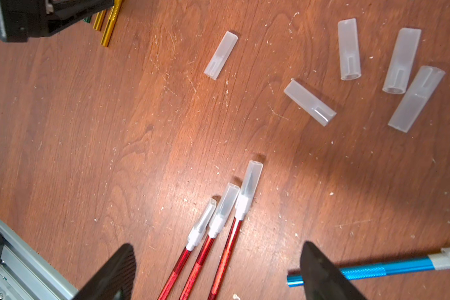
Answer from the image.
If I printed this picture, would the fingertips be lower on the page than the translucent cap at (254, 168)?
yes
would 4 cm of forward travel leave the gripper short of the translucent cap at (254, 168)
yes
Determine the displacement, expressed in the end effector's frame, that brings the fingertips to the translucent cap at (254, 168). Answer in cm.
right by 2.8 cm; down by 2.1 cm; forward by 8.9 cm
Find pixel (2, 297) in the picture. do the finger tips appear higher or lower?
higher
